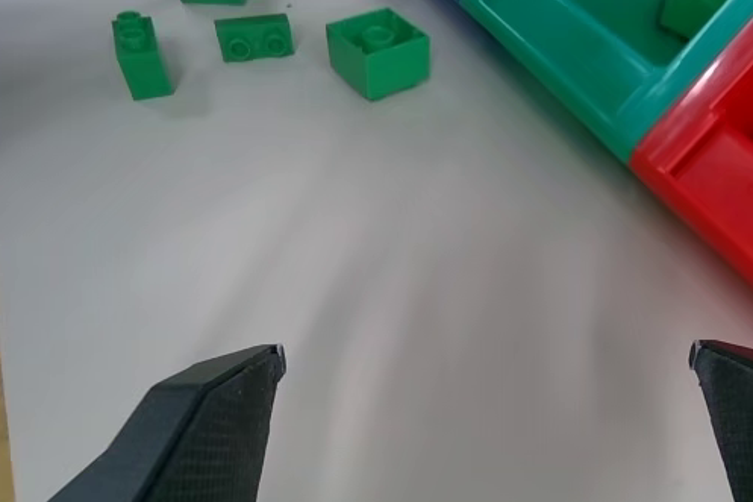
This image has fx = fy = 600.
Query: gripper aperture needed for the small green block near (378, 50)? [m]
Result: 0.044 m
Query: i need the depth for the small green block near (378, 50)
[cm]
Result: 24.4 cm
